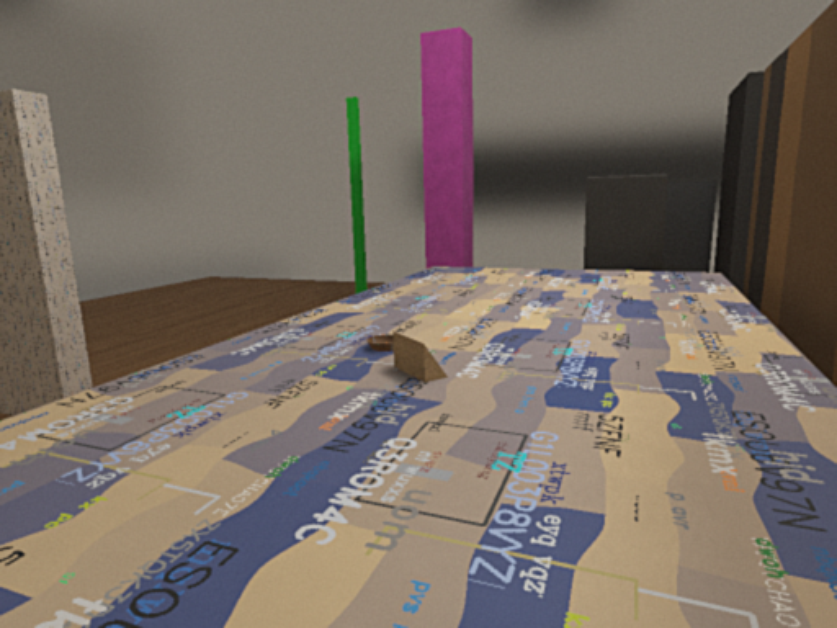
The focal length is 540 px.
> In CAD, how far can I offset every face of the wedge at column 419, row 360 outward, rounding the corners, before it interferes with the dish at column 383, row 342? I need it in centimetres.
6
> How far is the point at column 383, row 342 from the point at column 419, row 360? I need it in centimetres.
17
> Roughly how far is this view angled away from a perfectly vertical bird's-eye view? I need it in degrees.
78
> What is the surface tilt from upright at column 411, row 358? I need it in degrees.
0
